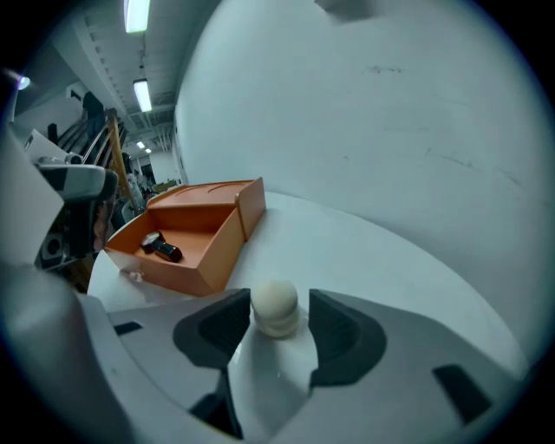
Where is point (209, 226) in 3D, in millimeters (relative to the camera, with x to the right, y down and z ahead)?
(-125, 5, 219)

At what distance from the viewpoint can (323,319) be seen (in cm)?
7.1

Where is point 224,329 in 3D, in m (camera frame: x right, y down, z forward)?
(-0.032, 0.062, 0.061)

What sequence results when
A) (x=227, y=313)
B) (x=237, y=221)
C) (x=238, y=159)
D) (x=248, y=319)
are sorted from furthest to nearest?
(x=238, y=159)
(x=237, y=221)
(x=248, y=319)
(x=227, y=313)

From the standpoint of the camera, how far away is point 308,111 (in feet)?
0.859

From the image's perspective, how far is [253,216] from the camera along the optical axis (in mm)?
248

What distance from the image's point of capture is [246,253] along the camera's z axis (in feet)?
0.626

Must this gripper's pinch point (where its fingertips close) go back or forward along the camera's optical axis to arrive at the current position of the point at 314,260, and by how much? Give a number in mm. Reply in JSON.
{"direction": "forward", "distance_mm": 65}

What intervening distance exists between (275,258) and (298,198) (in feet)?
0.838

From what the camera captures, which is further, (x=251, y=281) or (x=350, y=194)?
(x=350, y=194)

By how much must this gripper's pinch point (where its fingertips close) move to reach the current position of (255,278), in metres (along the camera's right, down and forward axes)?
(-0.021, 0.014, 0.044)

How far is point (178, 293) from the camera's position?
12.6cm

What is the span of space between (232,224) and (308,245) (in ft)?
0.382

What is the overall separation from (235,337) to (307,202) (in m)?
0.339

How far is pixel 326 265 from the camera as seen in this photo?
162 mm

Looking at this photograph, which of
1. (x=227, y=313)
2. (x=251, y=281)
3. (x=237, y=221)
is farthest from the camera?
(x=237, y=221)

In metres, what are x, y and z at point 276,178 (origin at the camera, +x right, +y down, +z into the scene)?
(-0.009, -0.158, 0.438)

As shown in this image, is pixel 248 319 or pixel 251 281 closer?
pixel 248 319

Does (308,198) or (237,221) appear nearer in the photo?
(237,221)

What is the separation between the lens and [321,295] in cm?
8.0

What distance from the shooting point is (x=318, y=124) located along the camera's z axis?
0.260 meters

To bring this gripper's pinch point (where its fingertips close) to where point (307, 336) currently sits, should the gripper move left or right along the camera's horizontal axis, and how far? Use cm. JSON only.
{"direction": "right", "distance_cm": 3.2}

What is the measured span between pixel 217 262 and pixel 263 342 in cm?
8.8

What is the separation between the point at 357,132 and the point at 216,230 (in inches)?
13.21

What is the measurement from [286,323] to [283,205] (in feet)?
0.963

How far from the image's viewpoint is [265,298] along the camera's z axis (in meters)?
0.082

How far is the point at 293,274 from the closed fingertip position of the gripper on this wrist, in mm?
55
